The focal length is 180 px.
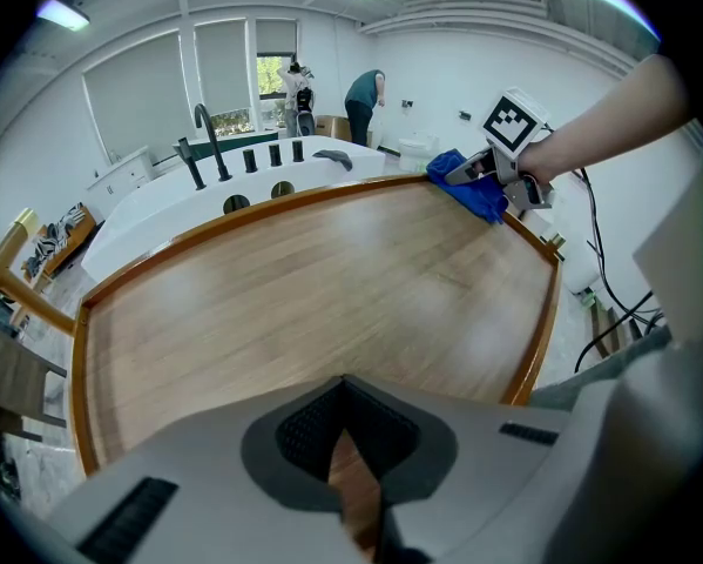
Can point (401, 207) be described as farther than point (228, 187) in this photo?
No

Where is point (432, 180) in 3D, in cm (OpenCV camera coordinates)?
(16.0, -20.0, 31.1)

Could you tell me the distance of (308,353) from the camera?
11.4 centimetres

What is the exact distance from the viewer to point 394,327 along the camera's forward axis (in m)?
0.13

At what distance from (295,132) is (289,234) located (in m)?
3.34

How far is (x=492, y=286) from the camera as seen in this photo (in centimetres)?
17.3

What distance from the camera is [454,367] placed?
11.8 centimetres

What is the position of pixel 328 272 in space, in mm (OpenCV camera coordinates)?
(-21, -9, 156)

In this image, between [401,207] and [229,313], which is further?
[401,207]

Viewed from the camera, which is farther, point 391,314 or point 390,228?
point 390,228

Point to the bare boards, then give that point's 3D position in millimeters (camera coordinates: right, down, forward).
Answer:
[319,281], at (-27, -1, 149)

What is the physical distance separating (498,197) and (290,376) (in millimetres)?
372

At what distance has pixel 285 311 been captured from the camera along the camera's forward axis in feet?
0.42

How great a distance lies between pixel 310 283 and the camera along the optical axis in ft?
0.48

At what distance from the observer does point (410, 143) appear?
7.370ft

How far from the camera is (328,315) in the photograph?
13.2cm

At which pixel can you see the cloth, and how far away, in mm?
[470, 189], 259 mm

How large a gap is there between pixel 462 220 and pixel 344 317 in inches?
9.61

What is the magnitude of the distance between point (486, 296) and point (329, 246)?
0.17m
